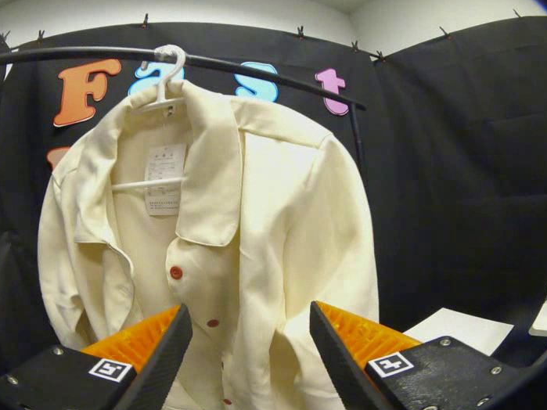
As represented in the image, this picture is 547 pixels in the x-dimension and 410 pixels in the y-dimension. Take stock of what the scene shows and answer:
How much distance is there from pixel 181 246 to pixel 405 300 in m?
1.415

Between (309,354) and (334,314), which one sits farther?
(309,354)

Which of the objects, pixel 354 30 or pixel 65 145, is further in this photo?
pixel 354 30

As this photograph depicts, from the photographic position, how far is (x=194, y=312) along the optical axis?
10.61 inches

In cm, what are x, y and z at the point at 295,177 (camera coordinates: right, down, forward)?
(2.0, -2.9, 22.9)

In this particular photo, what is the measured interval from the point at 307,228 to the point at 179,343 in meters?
0.158

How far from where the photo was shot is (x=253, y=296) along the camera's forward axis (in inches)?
8.24

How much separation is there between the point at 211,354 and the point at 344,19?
325.0 centimetres

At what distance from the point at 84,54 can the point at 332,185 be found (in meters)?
0.351

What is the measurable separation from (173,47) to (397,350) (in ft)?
1.312

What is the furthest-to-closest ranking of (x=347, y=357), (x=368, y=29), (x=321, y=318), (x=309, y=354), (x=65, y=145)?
(x=368, y=29)
(x=65, y=145)
(x=309, y=354)
(x=321, y=318)
(x=347, y=357)

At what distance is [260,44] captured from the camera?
1012mm

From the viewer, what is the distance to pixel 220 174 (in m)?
0.242

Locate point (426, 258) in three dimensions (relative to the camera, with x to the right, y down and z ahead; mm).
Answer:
(835, 336, 1152)

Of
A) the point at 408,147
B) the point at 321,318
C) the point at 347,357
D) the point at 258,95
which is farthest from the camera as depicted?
the point at 408,147

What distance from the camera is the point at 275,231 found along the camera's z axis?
0.716ft

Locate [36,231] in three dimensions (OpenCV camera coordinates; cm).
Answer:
(-90.5, 13.6, 63.5)

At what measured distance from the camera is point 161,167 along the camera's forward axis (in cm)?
27.5

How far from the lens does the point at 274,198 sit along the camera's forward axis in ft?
0.734

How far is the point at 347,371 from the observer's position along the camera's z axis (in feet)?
0.258

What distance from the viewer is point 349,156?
0.241 m

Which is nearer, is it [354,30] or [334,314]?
[334,314]

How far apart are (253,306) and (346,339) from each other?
0.404 ft
